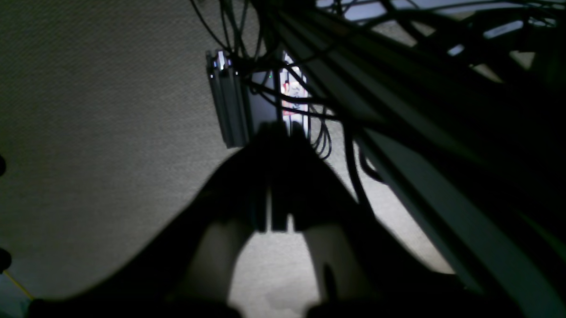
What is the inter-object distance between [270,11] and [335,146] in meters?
0.348

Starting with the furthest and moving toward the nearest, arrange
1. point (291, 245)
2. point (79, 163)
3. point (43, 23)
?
point (291, 245) → point (79, 163) → point (43, 23)

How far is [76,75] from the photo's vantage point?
0.517 metres

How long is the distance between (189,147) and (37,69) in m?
0.329

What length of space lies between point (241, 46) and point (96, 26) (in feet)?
0.883

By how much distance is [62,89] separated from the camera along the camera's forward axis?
0.528m

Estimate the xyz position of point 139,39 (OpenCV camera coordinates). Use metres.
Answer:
(-0.277, -0.231, 0.493)

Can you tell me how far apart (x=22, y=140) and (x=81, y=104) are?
0.183 meters

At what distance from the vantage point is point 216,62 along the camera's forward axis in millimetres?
519

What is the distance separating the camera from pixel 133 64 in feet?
1.694

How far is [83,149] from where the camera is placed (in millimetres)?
611

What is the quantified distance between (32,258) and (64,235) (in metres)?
0.179

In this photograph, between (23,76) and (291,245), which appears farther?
(291,245)

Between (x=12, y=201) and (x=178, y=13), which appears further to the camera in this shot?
(x=12, y=201)

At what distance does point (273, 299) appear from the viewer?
3.785 feet

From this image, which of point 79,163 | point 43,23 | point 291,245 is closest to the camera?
point 43,23

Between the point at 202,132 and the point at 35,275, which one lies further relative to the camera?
the point at 35,275

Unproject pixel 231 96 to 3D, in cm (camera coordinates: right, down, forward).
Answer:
(-10.9, -13.3, 54.8)

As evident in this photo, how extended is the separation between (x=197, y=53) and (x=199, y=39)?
28 mm

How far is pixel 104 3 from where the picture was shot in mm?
455

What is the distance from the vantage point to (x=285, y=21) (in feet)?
1.231

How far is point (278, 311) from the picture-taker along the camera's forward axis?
122.6 cm

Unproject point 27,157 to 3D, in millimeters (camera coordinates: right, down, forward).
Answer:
(-615, -3, 604)
